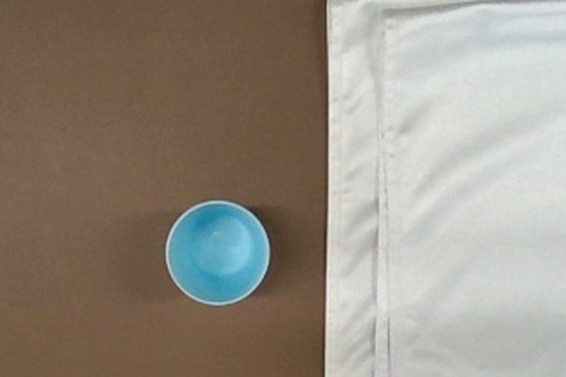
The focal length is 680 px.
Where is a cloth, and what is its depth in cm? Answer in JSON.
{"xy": [544, 294], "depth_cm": 56.7}
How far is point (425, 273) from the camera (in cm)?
57.1
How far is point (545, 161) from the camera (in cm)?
55.7
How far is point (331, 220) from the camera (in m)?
0.572
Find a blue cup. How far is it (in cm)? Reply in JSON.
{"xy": [219, 246], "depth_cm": 57.4}
